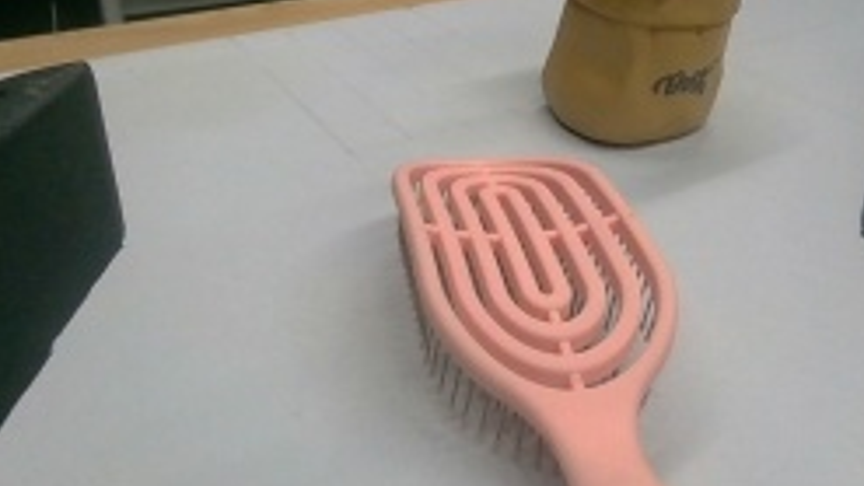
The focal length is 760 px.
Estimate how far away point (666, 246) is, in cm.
28.7
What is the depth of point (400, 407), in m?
0.21
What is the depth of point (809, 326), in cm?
25.1
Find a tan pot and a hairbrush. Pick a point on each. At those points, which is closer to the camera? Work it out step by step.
Tan pot: pixel (641, 47), depth ≈ 32.6 cm
Hairbrush: pixel (547, 302), depth ≈ 20.8 cm
Comparison: 20.8 < 32.6
Closer: hairbrush
